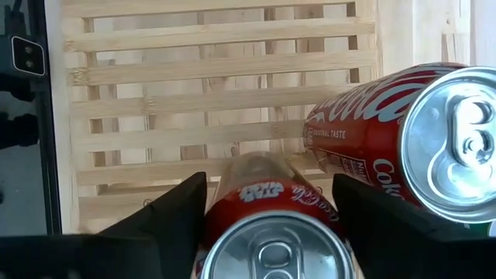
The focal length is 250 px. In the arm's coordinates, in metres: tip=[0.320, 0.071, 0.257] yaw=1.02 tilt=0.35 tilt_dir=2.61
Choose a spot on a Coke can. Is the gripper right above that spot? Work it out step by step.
Coke can: at (274, 232)
Going straight down, the gripper lands at: (277, 182)
Error right in the image ~ -0.003 m
Error up in the image ~ -0.012 m
Image right, in the arm's axes = (cos(yaw), sin(yaw)) = (cos(1.02), sin(1.02)) = (0.523, 0.852)
Image up, in the arm's axes = (-sin(yaw), cos(yaw)) = (-0.852, 0.523)
Move = error right * image right + error up * image up = -0.003 * (0.523, 0.852) + (-0.012) * (-0.852, 0.523) = (0.009, -0.009) m
Goal = tip + move = (0.320, 0.071) + (0.009, -0.009) = (0.329, 0.062) m
Length of the move = sqrt(0.009**2 + (-0.009)**2) = 0.013 m
Lined up (within 0.02 m)? 0.013 < 0.02, so yes
